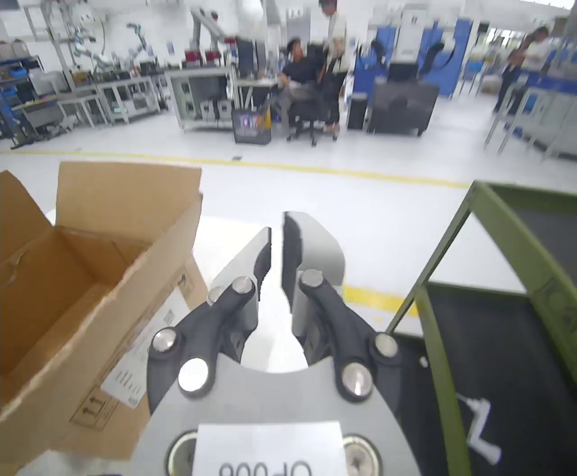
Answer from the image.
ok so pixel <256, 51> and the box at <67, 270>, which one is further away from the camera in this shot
pixel <256, 51>
